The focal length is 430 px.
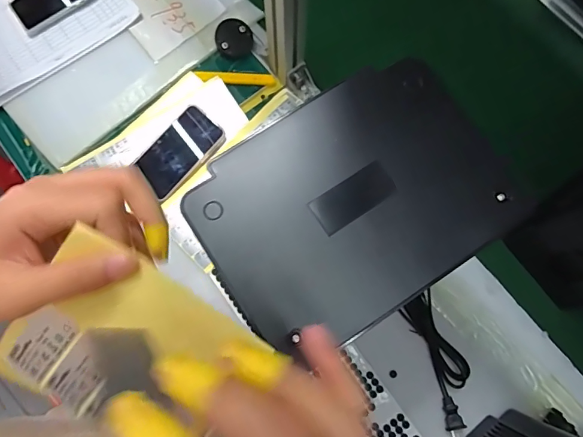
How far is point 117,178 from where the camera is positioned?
0.713ft

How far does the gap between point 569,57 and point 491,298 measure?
19.42 inches

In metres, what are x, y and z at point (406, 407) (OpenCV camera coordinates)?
(0.154, 0.254, 0.576)

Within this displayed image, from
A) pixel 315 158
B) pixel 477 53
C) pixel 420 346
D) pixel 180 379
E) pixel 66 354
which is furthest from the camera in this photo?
pixel 477 53

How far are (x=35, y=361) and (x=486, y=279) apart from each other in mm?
548

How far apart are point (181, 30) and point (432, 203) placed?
0.583m

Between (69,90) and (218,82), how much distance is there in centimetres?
23.8

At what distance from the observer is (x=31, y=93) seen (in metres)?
0.677

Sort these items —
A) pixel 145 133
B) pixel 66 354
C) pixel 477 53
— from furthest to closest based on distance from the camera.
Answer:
pixel 477 53, pixel 145 133, pixel 66 354

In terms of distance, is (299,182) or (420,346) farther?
(420,346)

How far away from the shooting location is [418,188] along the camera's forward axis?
275mm

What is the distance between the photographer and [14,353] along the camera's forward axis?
0.242 metres

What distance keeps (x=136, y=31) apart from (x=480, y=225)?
64.8 centimetres

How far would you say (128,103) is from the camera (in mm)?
673

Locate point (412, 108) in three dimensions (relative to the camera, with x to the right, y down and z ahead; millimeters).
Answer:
(80, -73, 285)

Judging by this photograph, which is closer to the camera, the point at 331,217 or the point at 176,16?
the point at 331,217

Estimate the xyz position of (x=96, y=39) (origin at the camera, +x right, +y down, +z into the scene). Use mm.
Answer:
(-316, -290, 698)

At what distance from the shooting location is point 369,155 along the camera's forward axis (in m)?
0.278

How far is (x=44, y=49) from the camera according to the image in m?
0.687

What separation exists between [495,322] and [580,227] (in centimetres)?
16.5

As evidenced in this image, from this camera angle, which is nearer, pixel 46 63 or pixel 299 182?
pixel 299 182

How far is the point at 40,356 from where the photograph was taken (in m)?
0.239

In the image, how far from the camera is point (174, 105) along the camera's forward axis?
25.91 inches
